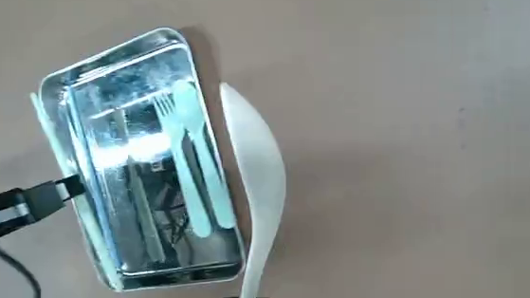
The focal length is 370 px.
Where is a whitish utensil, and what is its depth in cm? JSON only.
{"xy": [164, 106], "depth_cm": 38.6}
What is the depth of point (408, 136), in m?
0.319
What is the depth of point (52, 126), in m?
0.428
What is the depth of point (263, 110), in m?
0.356
